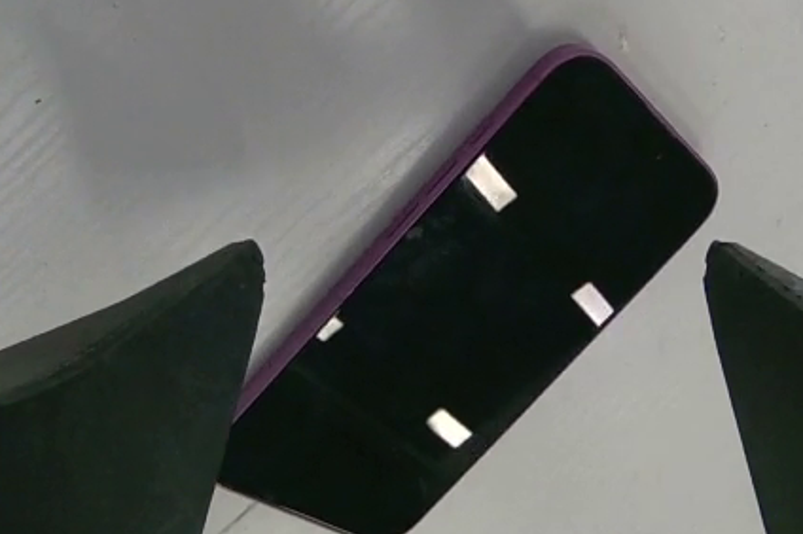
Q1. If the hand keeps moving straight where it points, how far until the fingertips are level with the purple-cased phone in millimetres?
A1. Around 9 mm to go.

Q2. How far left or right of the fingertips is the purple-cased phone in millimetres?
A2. Approximately 38 mm left.

